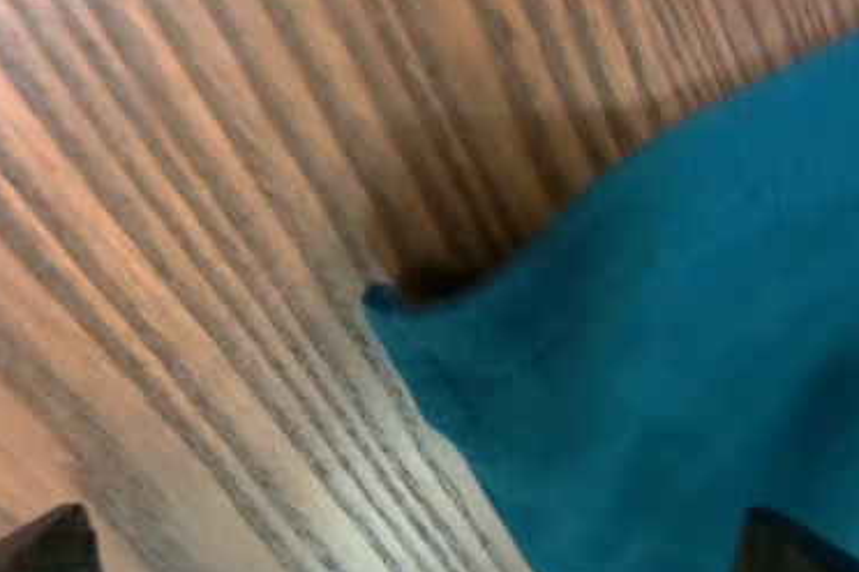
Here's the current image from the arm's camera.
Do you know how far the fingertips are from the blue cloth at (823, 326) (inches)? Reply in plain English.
roughly 3.4 in
